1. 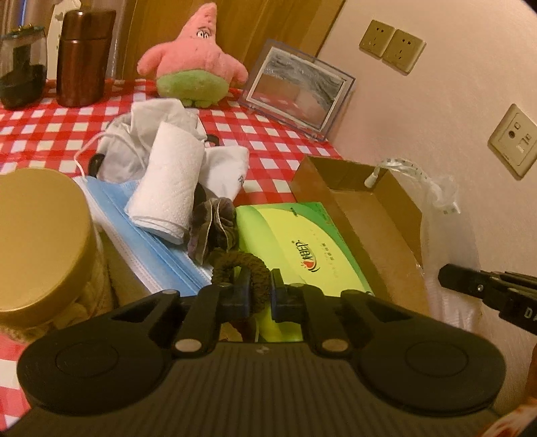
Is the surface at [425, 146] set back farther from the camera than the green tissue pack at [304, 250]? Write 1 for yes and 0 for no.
1
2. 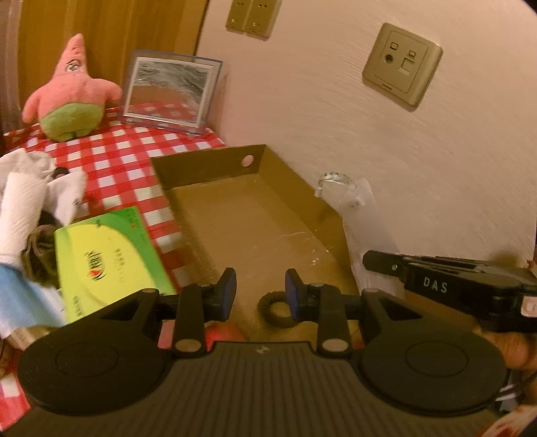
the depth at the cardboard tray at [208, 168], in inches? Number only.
16.0
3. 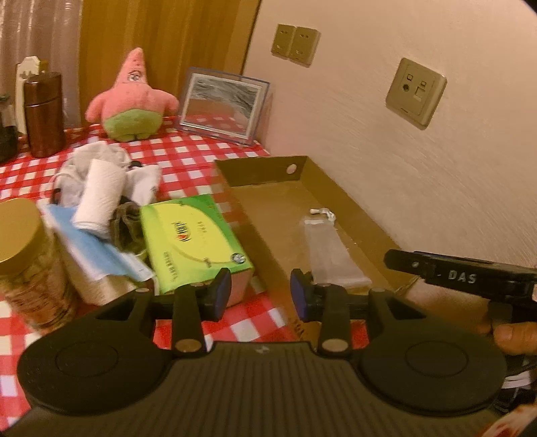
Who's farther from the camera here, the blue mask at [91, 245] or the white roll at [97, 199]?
white roll
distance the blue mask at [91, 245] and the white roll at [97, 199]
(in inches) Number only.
2.8
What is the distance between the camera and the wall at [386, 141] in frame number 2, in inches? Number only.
10.8
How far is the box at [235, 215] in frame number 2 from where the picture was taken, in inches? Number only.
15.0
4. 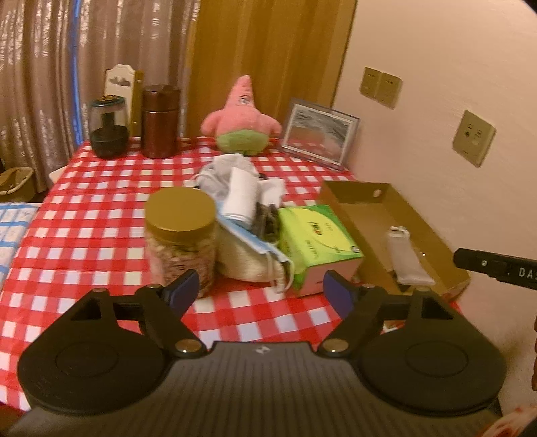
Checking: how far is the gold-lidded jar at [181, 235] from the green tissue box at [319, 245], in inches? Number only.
7.4
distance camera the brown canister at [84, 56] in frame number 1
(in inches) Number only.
11.7
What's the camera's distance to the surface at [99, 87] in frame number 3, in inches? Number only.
20.4
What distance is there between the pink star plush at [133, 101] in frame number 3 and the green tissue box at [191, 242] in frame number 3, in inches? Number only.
16.7
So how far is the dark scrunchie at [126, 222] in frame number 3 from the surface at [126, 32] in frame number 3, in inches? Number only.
22.0
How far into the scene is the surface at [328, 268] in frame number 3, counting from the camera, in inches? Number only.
14.0
